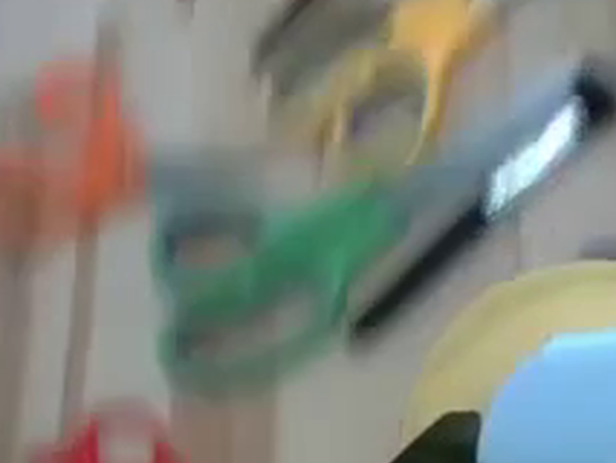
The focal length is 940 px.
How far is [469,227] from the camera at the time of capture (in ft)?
1.15

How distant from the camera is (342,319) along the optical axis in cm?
35.4

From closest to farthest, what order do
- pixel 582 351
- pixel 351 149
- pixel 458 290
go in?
pixel 582 351, pixel 458 290, pixel 351 149

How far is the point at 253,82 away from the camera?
40.8 cm

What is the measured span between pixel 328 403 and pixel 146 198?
11.7 cm

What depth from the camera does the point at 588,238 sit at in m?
0.34

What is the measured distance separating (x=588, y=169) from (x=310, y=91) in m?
0.12

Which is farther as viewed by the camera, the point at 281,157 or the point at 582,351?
the point at 281,157

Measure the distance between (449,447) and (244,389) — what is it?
0.884 feet

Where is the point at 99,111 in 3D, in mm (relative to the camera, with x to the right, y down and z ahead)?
(-83, -49, 425)

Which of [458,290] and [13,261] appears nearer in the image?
[458,290]

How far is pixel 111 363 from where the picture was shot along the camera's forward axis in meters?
0.38

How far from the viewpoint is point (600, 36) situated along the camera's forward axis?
0.37m

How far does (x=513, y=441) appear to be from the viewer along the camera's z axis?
0.09 metres

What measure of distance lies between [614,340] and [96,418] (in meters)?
0.31

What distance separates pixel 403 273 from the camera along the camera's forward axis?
0.35 meters

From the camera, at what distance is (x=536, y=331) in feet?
0.36

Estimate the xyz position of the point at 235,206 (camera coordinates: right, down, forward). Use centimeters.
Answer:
(-2.6, -0.9, 38.7)

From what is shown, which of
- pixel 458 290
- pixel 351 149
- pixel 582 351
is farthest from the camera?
pixel 351 149

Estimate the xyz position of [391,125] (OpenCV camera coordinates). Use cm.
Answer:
(3.4, -4.2, 37.9)

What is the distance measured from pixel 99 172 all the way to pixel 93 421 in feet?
0.34

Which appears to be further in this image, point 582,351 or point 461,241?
point 461,241

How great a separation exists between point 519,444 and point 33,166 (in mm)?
364
